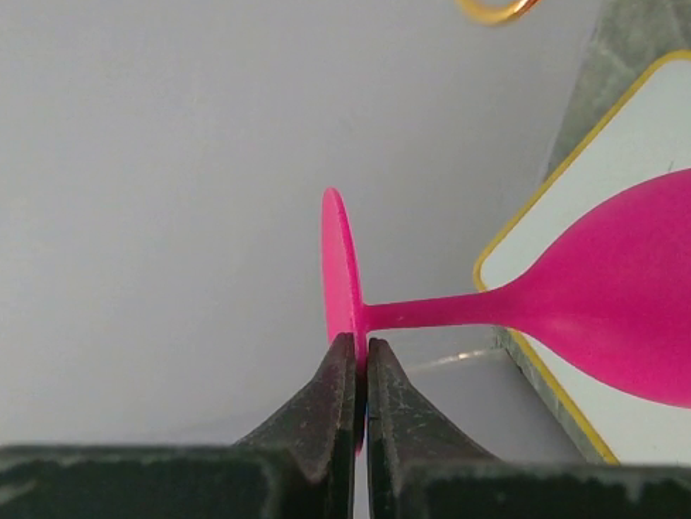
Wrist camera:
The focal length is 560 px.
1. Is the distance from the camera to point (612, 153) greater than the distance to point (372, 280)? Write 1 for yes and 0 for no.
0
2. i need the depth for the gold scroll near (492, 16)
Report lengths in m.
0.148 meters
3. does point (143, 143) sit closer to the lens than point (89, 434) does
Write 1 for yes and 0 for no.
1
4. Point (649, 53) is less than 0.71 meters from camera, true? Write 1 for yes and 0 for no.
1
